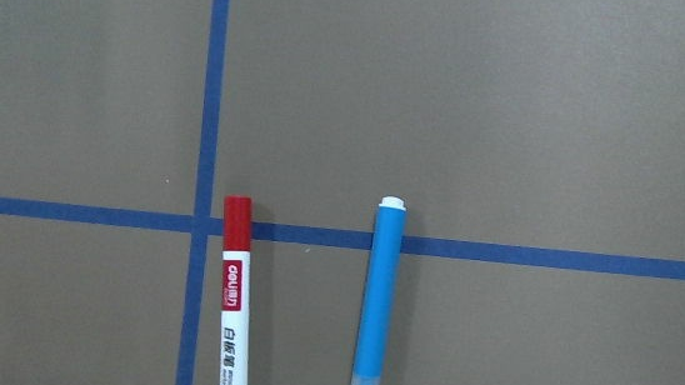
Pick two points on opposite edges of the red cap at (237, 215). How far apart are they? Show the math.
Physical size ≈ 3.0 cm
Edges: (237, 196), (237, 250)
Size in the image = 250 - 196 = 54 px
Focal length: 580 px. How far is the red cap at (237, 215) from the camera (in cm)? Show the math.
Depth = focal length · physical size / size in the image = 580 · 3.0 / 54 = 32.2 cm
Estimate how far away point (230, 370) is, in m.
0.316
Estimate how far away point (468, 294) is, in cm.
32.2
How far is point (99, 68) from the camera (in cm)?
34.7
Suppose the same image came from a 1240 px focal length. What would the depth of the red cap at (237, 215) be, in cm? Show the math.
Depth = focal length · physical size / size in the image = 1240 · 3.0 / 54 = 68.9 cm
